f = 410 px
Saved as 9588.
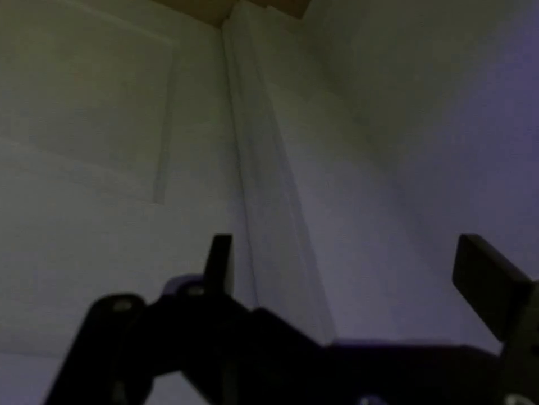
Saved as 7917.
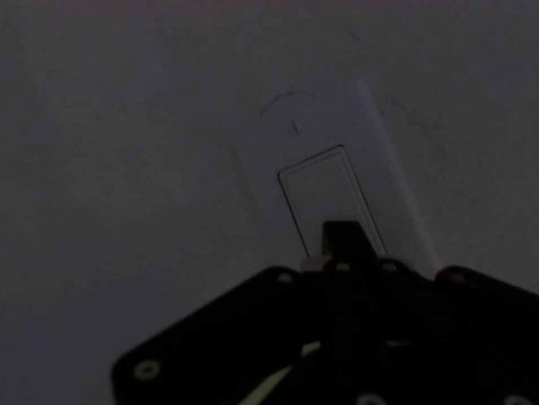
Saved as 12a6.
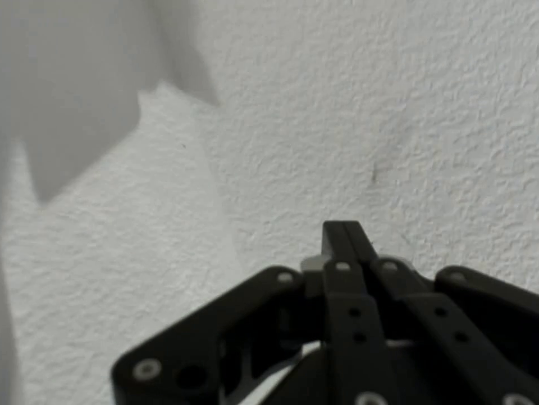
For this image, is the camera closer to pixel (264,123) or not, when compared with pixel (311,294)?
No.
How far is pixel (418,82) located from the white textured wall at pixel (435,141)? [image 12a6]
About 29 mm, straight-line.
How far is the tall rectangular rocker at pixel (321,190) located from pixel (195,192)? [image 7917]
Somewhere around 63 mm.
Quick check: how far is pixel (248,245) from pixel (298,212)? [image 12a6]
The distance is about 33 mm.
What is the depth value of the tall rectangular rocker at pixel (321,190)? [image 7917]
Somewhere near 185 mm.
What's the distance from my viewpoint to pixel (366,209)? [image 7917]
Depth: 179 mm.
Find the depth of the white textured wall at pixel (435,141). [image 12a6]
Its depth is about 198 mm.
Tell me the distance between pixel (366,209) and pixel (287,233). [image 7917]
It's about 38 mm.
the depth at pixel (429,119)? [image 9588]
Estimated at 607 mm.
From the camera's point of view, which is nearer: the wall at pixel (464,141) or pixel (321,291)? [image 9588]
The closer one is pixel (321,291).
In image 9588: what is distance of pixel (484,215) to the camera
It's about 488 mm away.
